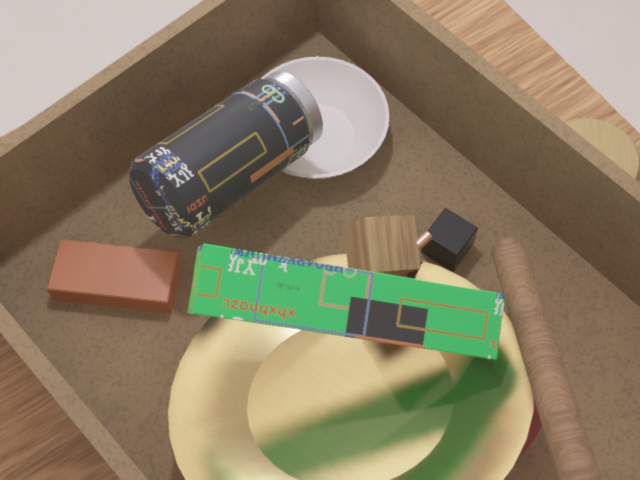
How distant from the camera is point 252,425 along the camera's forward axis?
66.3 cm

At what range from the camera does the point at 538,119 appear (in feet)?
2.313

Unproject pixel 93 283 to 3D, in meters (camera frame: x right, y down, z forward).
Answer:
(-0.179, 0.034, 0.754)

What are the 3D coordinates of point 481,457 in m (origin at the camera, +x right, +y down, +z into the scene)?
(0.103, 0.139, 0.610)

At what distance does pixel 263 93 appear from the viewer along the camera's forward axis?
0.734 metres

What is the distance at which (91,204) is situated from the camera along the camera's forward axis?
0.812m

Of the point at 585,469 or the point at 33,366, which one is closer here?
the point at 585,469

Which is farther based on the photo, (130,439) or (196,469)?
(130,439)

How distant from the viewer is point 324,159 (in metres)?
0.824

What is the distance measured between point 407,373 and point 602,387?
0.167 meters

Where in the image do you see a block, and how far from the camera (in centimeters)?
(115,275), 75.7 centimeters

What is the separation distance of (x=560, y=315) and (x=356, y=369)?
0.185 m

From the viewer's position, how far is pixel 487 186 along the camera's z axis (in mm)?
815

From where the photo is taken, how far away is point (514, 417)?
62.5 centimetres

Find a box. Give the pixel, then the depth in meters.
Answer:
(345,302), 0.612 meters

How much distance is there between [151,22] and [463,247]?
1.457m

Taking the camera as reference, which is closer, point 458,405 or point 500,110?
point 458,405

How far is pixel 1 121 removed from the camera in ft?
6.356

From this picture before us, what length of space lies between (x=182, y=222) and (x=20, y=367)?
185mm
